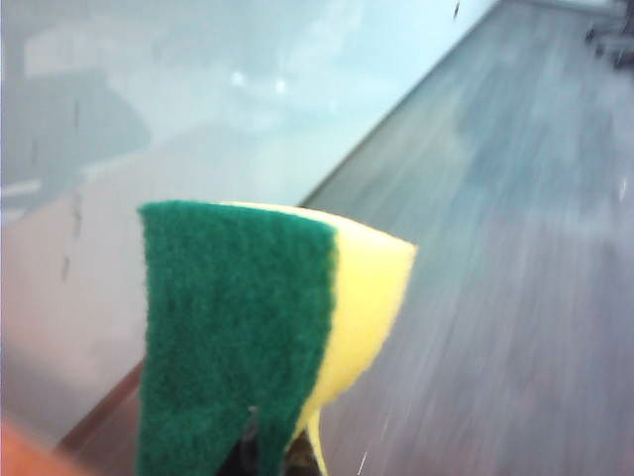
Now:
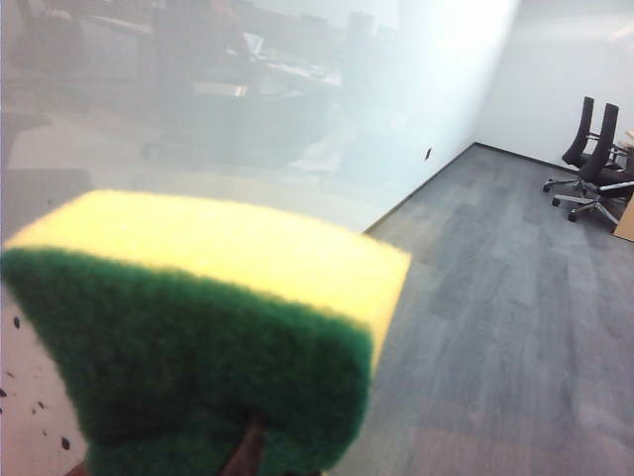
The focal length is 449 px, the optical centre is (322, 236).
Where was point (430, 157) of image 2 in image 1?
[458, 15]
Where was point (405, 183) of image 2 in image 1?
[433, 49]
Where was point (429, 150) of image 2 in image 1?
[457, 6]
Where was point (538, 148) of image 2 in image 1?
out of view
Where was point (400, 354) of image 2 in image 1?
[439, 224]
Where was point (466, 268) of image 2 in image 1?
[503, 133]
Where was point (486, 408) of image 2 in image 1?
[529, 264]
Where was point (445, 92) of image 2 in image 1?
out of view
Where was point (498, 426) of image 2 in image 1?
[541, 280]
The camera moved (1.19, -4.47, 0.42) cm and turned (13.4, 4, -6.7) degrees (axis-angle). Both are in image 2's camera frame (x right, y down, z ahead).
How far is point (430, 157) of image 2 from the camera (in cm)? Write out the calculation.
In image 1: (458, 15)
Lens distortion: small
Without the rotation = (458, 15) rotated by (-13.4, -4, 6.7) degrees = (432, 150)
Parallax in y = 150 - 157 = -7 px, too small to triangulate
Estimated depth ≈ 350.5 cm
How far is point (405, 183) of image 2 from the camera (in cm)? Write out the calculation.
In image 1: (433, 49)
Lens distortion: small
Without the rotation = (433, 49) rotated by (-13.4, -4, 6.7) degrees = (408, 176)
Parallax in y = 176 - 183 = -7 px, too small to triangulate
Estimated depth ≈ 323.2 cm
